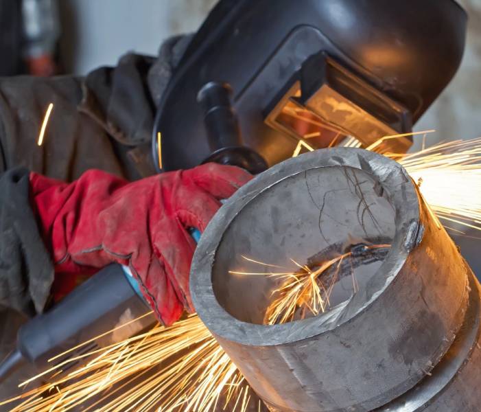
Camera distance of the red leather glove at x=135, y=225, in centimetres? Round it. The camera is separated from the red leather glove at x=135, y=225 by 103 cm.
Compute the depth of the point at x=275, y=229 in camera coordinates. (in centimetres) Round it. The distance between the lens and the point at x=275, y=229 is 87 cm.
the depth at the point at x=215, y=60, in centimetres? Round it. The camera sees the point at x=215, y=60 at a depth of 127 cm.
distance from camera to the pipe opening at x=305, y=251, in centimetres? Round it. Looking through the camera, the pipe opening at x=305, y=251 is about 90 cm away.
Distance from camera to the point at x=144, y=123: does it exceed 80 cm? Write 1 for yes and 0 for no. 1
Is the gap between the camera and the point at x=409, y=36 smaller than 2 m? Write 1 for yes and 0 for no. 1
